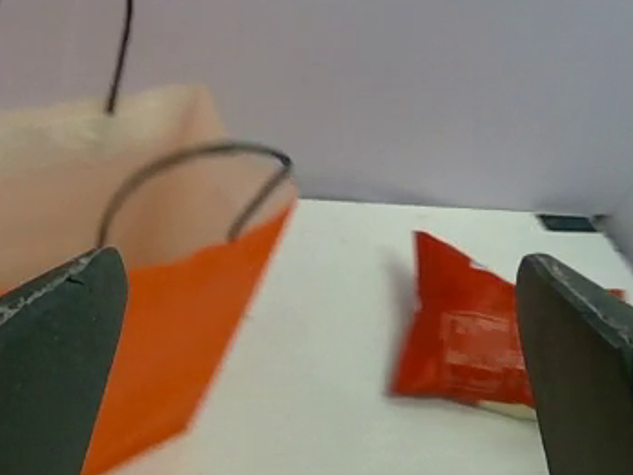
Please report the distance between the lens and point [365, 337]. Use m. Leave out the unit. 0.73
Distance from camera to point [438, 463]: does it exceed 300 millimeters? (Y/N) Y.
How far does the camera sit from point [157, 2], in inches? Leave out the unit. 24
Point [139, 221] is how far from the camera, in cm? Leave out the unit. 51
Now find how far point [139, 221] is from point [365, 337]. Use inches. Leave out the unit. 12
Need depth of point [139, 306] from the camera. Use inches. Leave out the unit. 14
